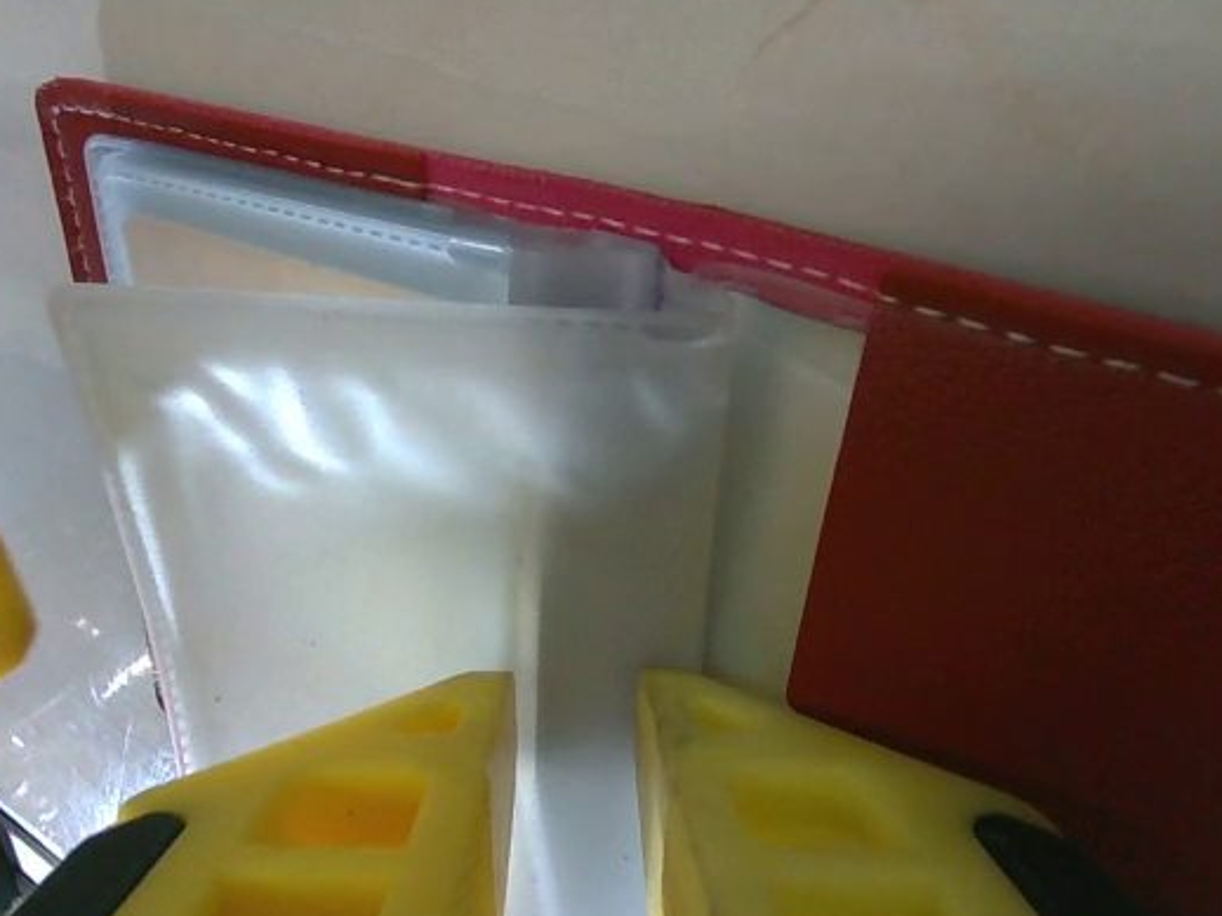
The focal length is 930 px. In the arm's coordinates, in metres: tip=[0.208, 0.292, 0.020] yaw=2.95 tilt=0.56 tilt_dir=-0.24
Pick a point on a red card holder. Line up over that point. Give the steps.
Red card holder: at (1065, 603)
Where the gripper would land: (578, 717)
Gap right in the image ≈ 0.038 m
Gap up in the image ≈ 0.028 m
Image right, in the arm's axes = (cos(yaw), sin(yaw)) = (cos(2.95), sin(2.95)) = (-0.982, 0.190)
Image up, in the arm's axes = (-sin(yaw), cos(yaw)) = (-0.190, -0.982)
Move = gap right × image right + gap up × image up = 0.038 × (-0.982, 0.190) + 0.028 × (-0.190, -0.982) = (-0.043, -0.020) m
New position = tip + move = (0.208, 0.292) + (-0.043, -0.020) = (0.165, 0.272) m
Distance to move = √((-0.043)² + (-0.020)²) = 0.047 m
Lined up already (within 0.02 m)? 0.047 ≥ 0.02, so no
